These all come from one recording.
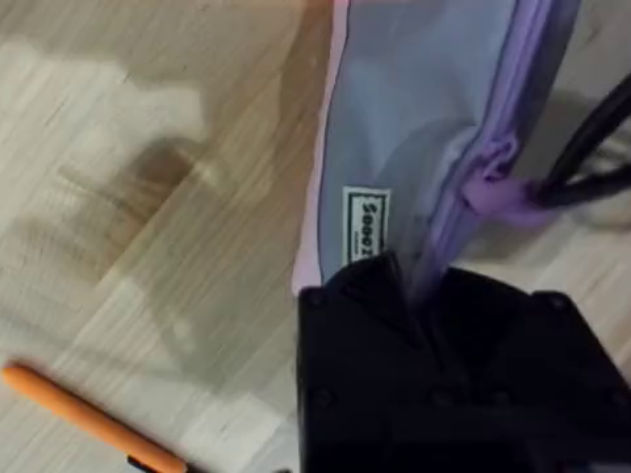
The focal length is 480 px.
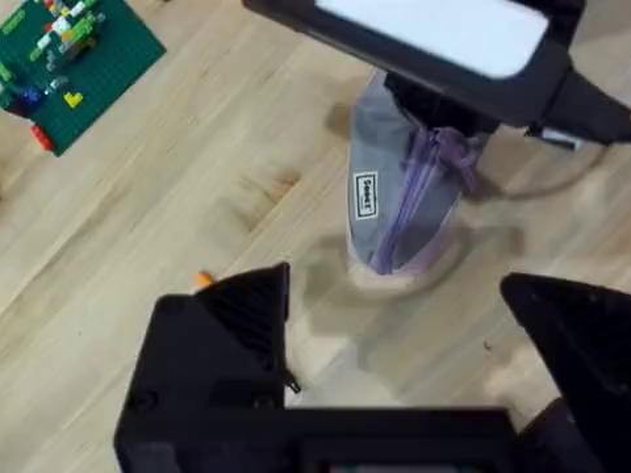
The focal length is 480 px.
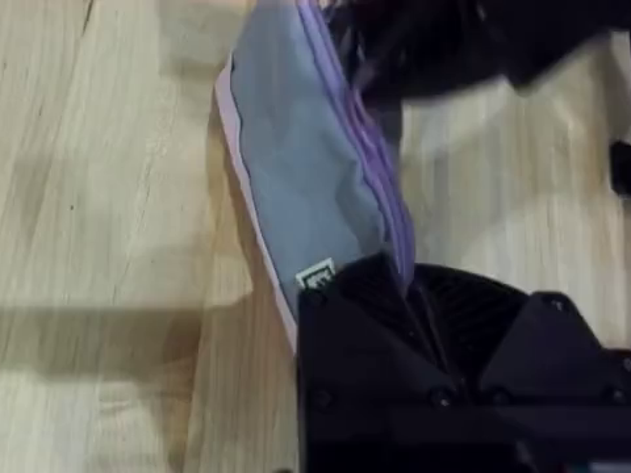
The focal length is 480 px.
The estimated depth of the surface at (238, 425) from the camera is 25.5 cm.
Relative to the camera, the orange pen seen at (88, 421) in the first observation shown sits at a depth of 24.4 cm.
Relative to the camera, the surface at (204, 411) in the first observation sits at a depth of 27.0 cm.
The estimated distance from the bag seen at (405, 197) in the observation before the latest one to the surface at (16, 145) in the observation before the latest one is 42.5 cm.
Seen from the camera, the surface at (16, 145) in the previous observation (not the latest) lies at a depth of 50.3 cm.
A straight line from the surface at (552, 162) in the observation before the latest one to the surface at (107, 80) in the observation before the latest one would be 43.4 cm long.
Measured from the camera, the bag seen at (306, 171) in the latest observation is 21.0 cm away.
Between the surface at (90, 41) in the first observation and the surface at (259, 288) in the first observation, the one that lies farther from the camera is the surface at (259, 288) in the first observation.
